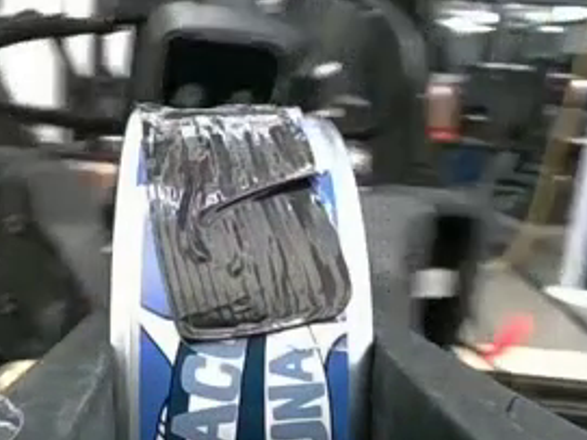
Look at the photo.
Tell me how far into the scene point (351, 319) sits, measured from the camera. (Unit: cm) Leave out the unit.
Answer:
9.2
Give me the range from the camera to point (293, 187). (Unit: cm) Leave out the unit.
Answer:
9.8
Need to know the nearer one: point (68, 224) or point (566, 115).
Answer:
point (68, 224)
Distance of point (367, 328) from the lens? (Unit: cm) Leave out the unit.
Answer:
9.2
What is the depth value of point (245, 128)? (Unit: cm) Leave out the unit.
Answer:
10.4
How much distance lies between point (245, 128) and point (566, 115), point to point? (Unit: cm) Leave out the unit.
Answer:
402.0
how far away is point (579, 241) from the camera in this shot
(Unit: cm) Leave out the unit.
Answer:
359.8
